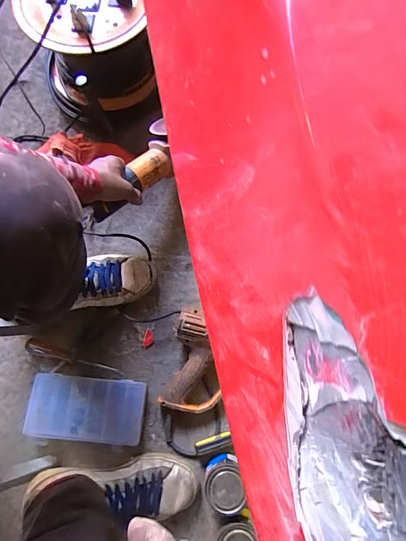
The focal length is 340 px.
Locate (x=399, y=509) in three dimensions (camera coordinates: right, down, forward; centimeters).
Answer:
(7.0, 8.6, 12.3)

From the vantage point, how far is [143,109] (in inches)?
30.60

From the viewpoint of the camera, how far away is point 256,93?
0.15 m

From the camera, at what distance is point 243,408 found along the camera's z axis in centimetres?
18.7

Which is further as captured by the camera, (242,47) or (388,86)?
(242,47)

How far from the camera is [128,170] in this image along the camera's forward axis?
627 mm

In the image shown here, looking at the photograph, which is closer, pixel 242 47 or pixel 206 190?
pixel 242 47

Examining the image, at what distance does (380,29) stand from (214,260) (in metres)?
0.12

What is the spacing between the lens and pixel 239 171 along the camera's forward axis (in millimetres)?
171

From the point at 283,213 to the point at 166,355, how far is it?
57.9cm

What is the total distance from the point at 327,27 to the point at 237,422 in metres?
0.19

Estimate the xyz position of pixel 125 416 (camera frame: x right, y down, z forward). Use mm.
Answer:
(-141, 267, 627)

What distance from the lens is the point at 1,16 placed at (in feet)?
2.92

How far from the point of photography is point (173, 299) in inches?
28.10

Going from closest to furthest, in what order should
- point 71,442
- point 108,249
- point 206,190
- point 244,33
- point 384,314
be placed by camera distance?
point 384,314 → point 244,33 → point 206,190 → point 71,442 → point 108,249

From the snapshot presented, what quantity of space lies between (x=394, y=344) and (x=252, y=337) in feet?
0.24

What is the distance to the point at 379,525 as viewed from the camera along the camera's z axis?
131 mm

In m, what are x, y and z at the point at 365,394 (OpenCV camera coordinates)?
(0.058, 0.045, 0.123)

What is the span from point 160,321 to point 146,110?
0.47 m

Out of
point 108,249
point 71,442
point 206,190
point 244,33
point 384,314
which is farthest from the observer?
point 108,249

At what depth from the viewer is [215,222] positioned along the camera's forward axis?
0.19 metres

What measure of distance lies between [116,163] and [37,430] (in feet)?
1.64

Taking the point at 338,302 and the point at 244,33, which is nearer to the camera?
the point at 338,302
